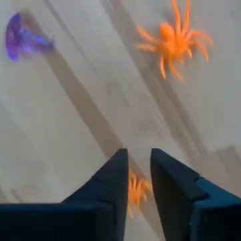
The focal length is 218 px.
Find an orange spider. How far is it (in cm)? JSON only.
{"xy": [175, 41], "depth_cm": 10.2}
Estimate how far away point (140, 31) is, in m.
0.106
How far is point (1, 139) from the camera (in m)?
0.153
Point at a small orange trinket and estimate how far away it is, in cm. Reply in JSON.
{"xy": [136, 191], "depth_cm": 14.1}
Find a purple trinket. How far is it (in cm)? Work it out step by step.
Position in the image: (23, 37)
Endpoints: (11, 59), (32, 33)
Size in pixels = sqrt((32 - 11)**2 + (59 - 33)**2) = 33 px
Real size ~ 2.0 cm
Depth = focal length * real size / size in pixels = 218 * 2.0 / 33 = 13.2 cm
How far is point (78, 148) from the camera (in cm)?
14.0
